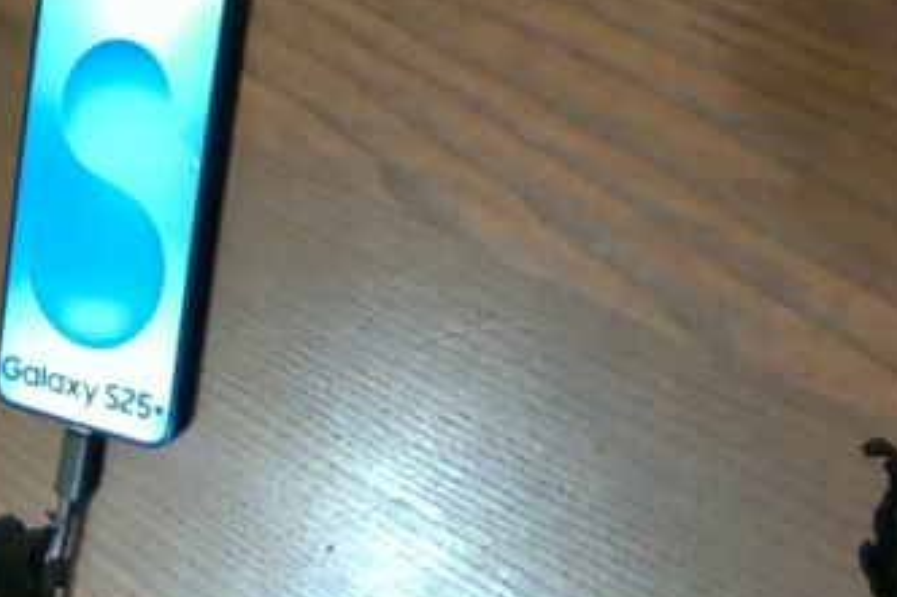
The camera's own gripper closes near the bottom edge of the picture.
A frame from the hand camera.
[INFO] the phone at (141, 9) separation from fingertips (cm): 23.6
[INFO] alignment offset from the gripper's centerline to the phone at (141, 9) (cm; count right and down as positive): -9.3, -2.4
